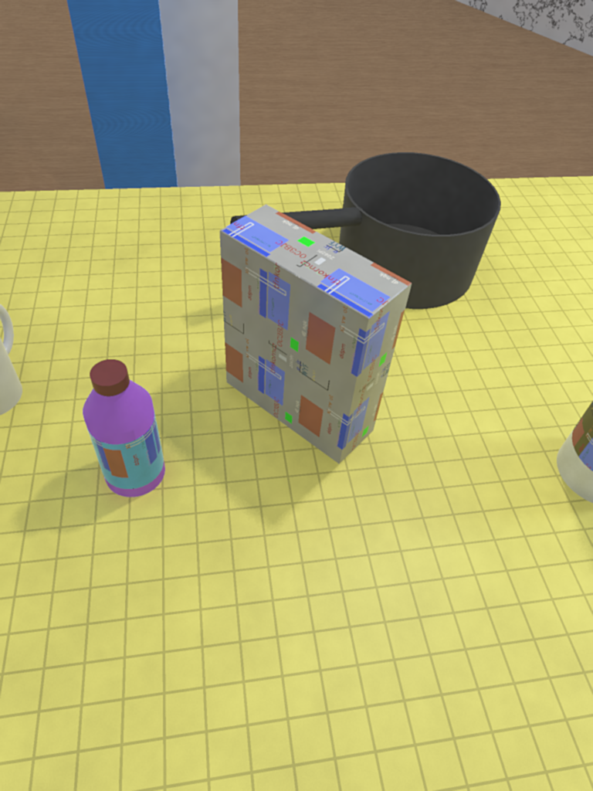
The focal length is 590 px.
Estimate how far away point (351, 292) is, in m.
0.479
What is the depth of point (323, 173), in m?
2.365
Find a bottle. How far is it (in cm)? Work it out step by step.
Location: (123, 430)
Edge pixels: (90, 438), (154, 417)
Size in the image = √((154 - 90)² + (438 - 417)²) = 67 px
Real size ≈ 5.7 cm
Depth = focal length × real size / size in the image = 590 × 5.7 / 67 = 50.2 cm
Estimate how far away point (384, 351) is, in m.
0.531
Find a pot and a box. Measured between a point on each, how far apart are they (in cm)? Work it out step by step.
Pot: pixel (418, 208), depth ≈ 88.0 cm
Box: pixel (308, 327), depth ≈ 51.9 cm
Difference in the image plane ≈ 27.8 cm
Depth difference = 88.0 - 51.9 = 36.1 cm
Total distance = √(difference in the image plane² + depth difference²) = √(27.8² + 36.1²) = 45.6 cm
